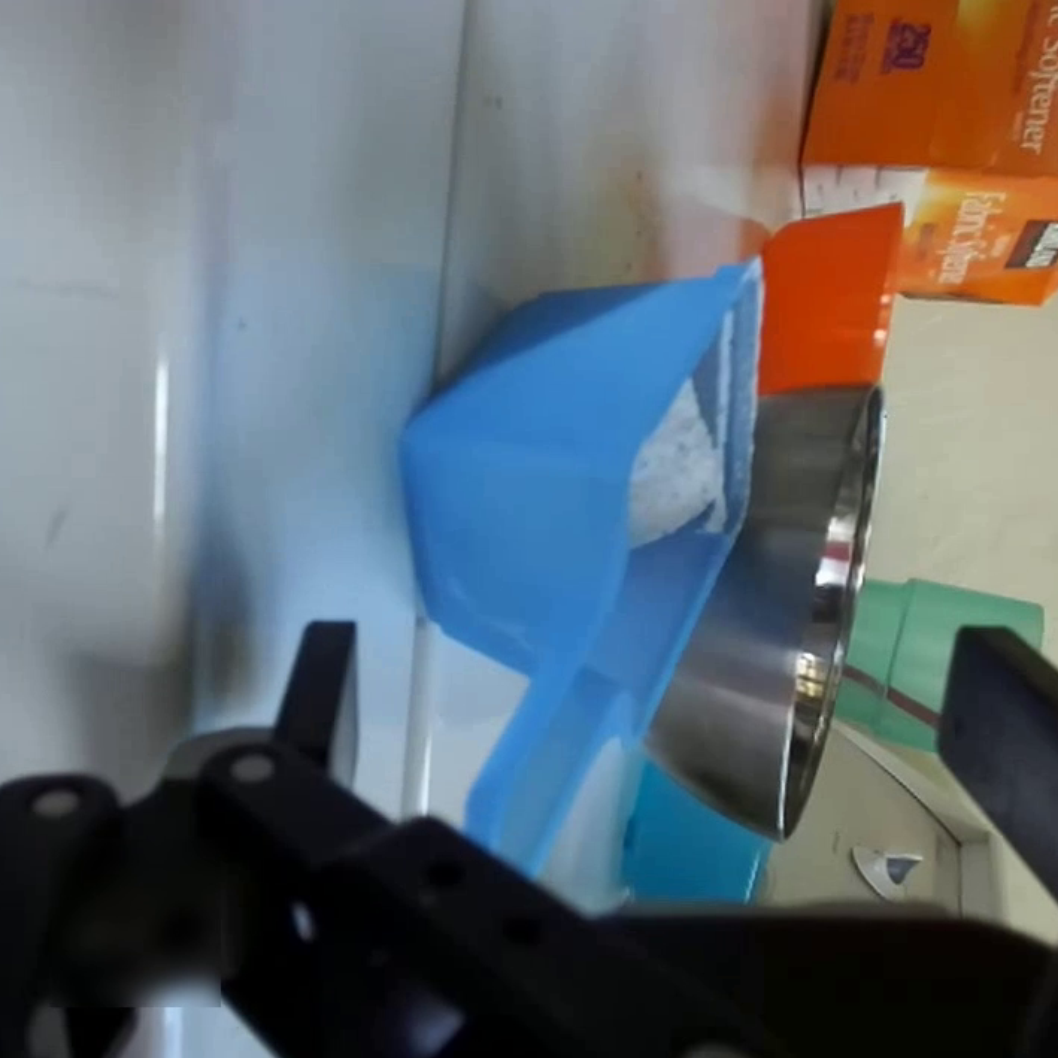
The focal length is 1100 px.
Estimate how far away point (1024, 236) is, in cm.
50.4
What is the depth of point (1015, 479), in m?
0.74
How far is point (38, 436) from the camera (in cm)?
13.2
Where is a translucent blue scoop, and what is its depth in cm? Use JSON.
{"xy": [572, 606], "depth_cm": 16.4}
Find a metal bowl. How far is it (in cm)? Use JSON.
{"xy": [737, 733], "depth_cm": 24.8}
